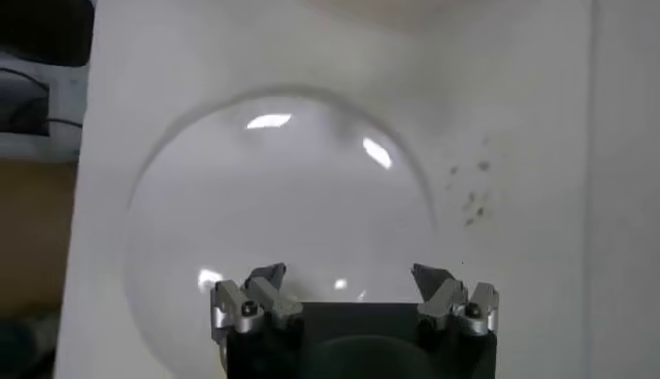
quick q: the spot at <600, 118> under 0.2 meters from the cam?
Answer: no
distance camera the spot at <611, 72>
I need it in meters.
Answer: approx. 0.422 meters
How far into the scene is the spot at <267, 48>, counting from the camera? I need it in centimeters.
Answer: approx. 37.2 centimeters
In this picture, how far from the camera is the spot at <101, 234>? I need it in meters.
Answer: approx. 0.336 meters
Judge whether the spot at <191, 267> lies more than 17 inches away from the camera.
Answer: no
